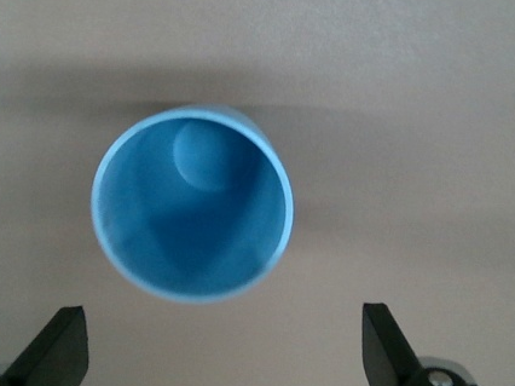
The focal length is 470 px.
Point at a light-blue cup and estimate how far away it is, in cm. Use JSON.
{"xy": [192, 195], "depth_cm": 28.3}
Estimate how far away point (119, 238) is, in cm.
20.7
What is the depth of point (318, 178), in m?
0.289
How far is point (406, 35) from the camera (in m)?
0.271
